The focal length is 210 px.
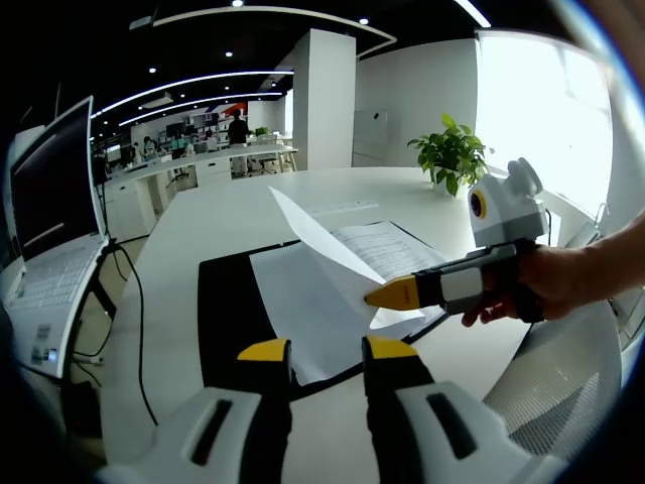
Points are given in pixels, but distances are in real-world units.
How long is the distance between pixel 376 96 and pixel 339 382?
3.913 m

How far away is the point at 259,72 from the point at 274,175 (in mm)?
4808

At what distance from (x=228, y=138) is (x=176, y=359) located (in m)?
4.813

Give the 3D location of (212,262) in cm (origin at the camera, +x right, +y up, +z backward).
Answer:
(-23.6, -4.2, -39.8)

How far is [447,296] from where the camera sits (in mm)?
134

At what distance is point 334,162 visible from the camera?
305.6 cm

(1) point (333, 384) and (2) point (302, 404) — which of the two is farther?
(1) point (333, 384)

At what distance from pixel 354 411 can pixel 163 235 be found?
634 mm

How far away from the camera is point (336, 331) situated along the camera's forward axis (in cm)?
26.6

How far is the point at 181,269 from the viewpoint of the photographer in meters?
0.370

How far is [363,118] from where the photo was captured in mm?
3251

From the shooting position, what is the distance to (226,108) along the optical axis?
5.291m

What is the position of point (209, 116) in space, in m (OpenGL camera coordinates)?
(-2.699, 2.930, -3.762)

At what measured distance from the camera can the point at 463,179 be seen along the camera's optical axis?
0.826 m

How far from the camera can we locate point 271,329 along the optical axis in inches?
10.63

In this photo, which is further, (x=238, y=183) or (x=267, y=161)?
(x=267, y=161)

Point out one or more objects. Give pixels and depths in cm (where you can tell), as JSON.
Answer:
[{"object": "potted plant", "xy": [448, 151], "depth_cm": 73.6}, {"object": "folder", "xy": [223, 304], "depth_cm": 30.3}, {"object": "raised page", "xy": [323, 247]}]

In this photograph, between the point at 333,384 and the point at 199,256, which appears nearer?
the point at 333,384
